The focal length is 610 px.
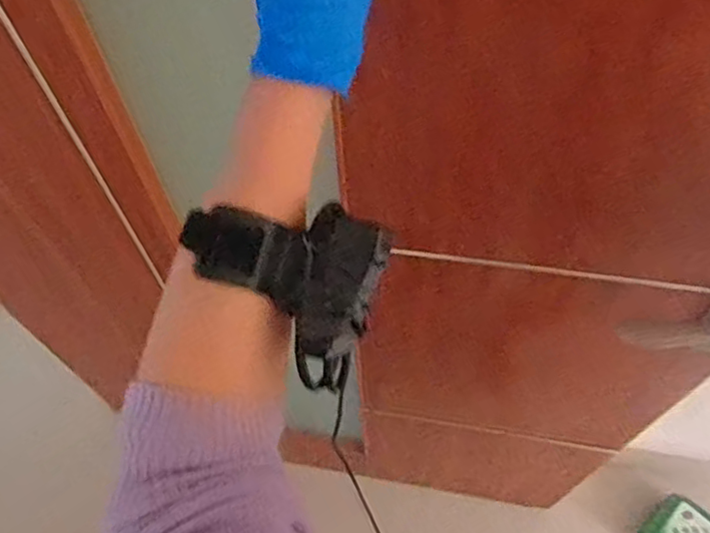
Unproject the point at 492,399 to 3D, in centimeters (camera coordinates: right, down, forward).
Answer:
(21.7, 20.9, 99.9)

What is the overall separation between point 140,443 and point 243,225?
10.8cm

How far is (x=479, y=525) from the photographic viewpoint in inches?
60.04

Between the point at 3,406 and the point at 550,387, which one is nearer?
the point at 550,387

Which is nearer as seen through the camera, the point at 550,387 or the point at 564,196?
the point at 564,196

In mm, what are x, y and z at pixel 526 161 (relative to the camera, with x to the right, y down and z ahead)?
(140, -86, 503)

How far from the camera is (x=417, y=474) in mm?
1554

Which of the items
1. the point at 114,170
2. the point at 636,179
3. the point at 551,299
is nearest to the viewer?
the point at 636,179

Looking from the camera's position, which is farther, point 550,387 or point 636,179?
point 550,387

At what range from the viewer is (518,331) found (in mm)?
914

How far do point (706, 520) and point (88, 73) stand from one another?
1554 millimetres

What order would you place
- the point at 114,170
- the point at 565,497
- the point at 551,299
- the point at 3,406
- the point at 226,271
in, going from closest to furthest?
the point at 226,271 → the point at 114,170 → the point at 551,299 → the point at 565,497 → the point at 3,406

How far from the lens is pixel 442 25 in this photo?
383mm

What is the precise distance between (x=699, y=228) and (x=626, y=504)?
1.252 metres

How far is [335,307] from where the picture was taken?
0.295 metres

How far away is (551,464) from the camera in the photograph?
150.2cm

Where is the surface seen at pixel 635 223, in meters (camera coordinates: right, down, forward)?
(0.247, -0.038, 0.550)

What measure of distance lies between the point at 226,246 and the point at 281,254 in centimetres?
2.7

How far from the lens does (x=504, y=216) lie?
55.6 centimetres

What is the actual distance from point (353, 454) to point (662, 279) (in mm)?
1112

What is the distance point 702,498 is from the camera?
1.499m

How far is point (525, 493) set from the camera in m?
1.512

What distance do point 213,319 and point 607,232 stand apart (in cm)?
40.8
